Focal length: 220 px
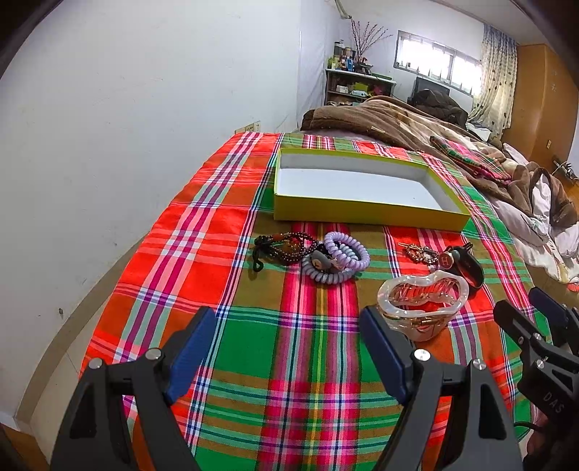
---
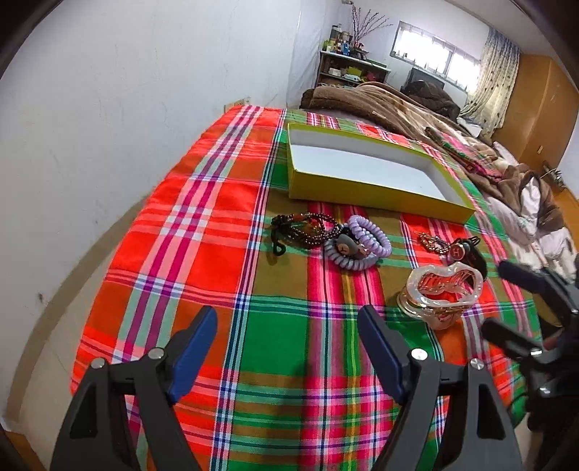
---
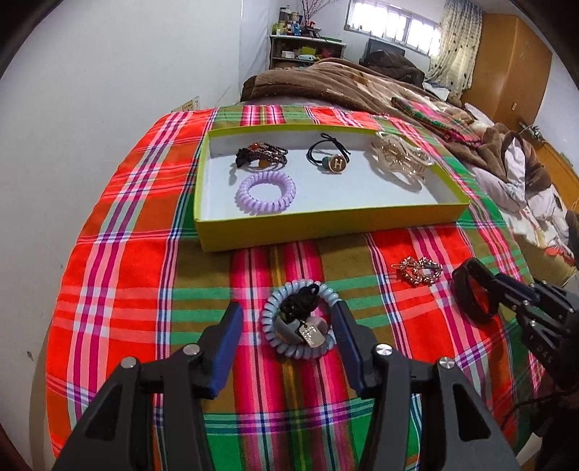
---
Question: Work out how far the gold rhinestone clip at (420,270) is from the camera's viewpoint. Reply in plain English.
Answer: It's 16.8 centimeters away.

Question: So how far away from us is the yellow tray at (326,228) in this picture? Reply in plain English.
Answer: I'd estimate 16.4 centimeters.

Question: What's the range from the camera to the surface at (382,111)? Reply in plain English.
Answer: Close to 51.8 centimeters.

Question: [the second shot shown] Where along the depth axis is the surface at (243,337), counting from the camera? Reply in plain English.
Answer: That's 14.0 centimeters.

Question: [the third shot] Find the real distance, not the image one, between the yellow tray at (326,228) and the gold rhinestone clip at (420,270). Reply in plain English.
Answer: I'd say 9.3 centimeters.

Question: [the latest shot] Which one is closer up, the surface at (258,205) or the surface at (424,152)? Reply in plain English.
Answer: the surface at (258,205)

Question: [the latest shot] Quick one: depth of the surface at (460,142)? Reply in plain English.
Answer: Maybe 52.7 centimeters.

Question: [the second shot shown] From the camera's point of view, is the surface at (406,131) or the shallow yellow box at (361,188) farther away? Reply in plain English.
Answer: The surface at (406,131) is the more distant one.

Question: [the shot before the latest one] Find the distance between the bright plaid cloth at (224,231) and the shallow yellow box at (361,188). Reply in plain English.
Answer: It comes to 14.4 centimeters.

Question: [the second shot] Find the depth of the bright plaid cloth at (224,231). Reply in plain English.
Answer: 19.4 centimeters, roughly.

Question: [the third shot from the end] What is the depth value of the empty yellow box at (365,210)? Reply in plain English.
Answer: Around 23.8 centimeters.

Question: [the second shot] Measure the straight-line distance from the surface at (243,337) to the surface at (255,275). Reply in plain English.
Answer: Close to 5.2 centimeters.

